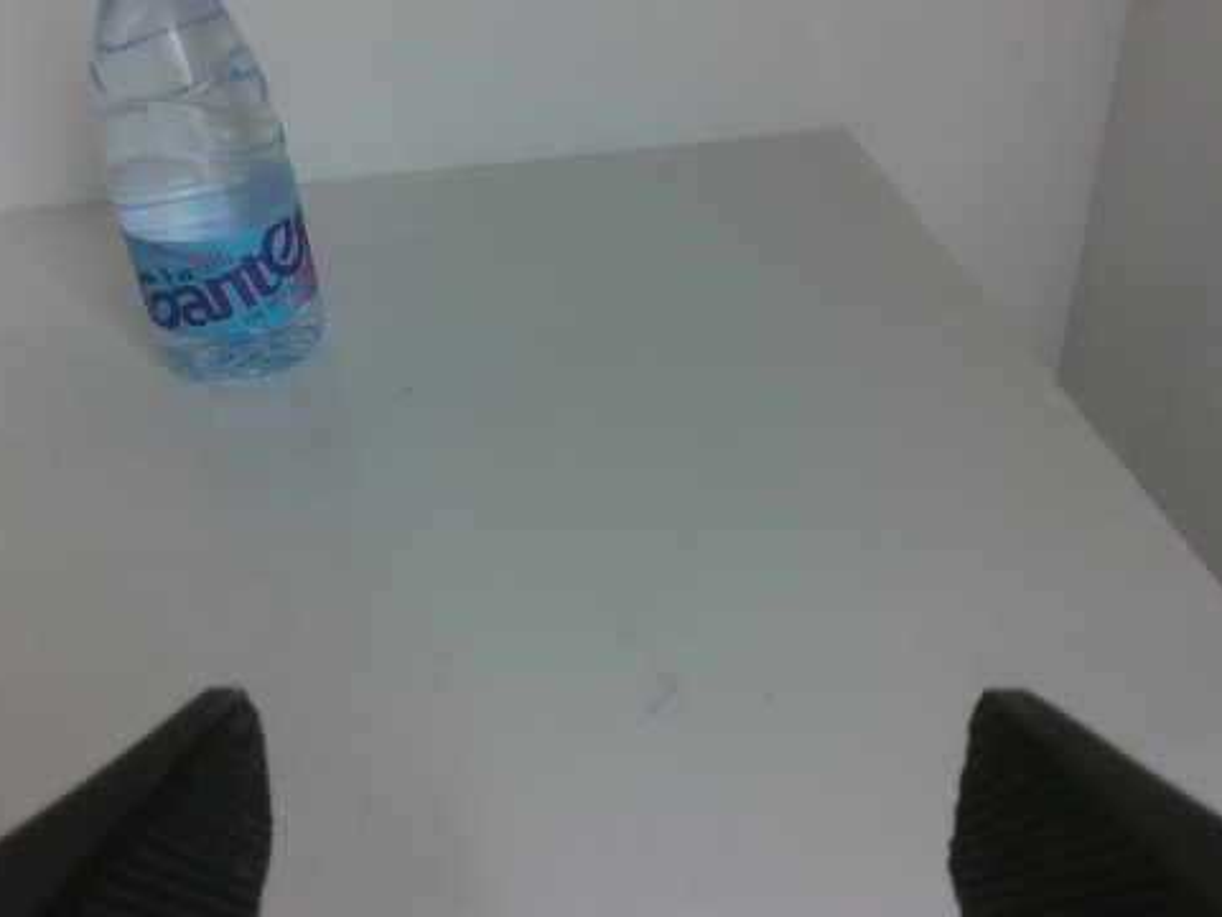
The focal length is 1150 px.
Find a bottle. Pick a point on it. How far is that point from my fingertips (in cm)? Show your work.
Where the fingertips would meet: pixel (608, 774), depth ≈ 11.9 cm
Bottle: pixel (189, 131), depth ≈ 40.6 cm
Ahead = object depth - fingertip depth = 40.6 - 11.9 = 28.7 cm
Right of the fingertips ≈ -13.0 cm
Down from the fingertips ≈ -14.9 cm
Total distance = √(ahead² + right² + down²) = √(28.7² + (-13.0)² + (-14.9)²) = 34.9 cm
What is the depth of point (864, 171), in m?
0.609
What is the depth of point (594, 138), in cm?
64.4
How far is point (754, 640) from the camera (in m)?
0.323
